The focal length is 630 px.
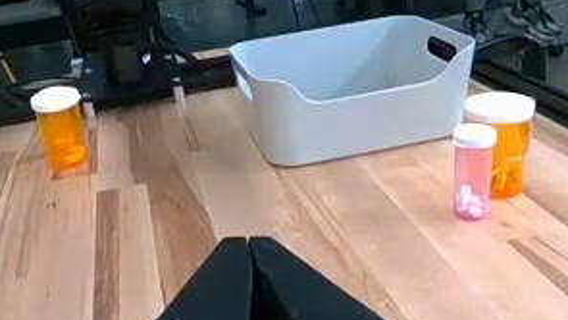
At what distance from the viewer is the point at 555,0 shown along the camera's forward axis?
3606 millimetres

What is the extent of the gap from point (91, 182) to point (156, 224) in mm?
111

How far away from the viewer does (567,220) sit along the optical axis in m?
0.44

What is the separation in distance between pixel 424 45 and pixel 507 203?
0.25 m

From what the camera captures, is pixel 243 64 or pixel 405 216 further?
pixel 243 64

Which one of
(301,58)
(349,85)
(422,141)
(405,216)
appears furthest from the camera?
(349,85)

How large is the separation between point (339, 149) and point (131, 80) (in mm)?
304

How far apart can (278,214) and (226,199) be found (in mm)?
51

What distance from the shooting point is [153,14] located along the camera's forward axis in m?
0.72

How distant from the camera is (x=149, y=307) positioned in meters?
0.38

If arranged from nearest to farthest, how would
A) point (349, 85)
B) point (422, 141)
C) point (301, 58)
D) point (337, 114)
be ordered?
point (337, 114)
point (422, 141)
point (301, 58)
point (349, 85)

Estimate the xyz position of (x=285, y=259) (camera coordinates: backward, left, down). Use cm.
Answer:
(-9.6, 0.0, 1.5)

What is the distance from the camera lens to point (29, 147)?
62.9 centimetres

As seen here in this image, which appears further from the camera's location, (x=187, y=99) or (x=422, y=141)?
(x=187, y=99)

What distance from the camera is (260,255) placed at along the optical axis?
9.7 cm

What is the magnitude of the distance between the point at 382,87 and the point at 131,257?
1.275 feet

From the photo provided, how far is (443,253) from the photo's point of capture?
16.32 inches

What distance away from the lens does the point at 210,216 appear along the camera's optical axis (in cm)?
47.5

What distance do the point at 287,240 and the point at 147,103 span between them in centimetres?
35.2

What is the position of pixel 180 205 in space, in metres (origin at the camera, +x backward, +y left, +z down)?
(-0.494, 0.084, 0.036)

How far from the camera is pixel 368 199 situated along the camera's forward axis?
19.11 inches

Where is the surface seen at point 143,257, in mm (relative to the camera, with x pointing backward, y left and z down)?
(-429, 99, 68)

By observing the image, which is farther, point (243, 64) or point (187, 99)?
point (187, 99)
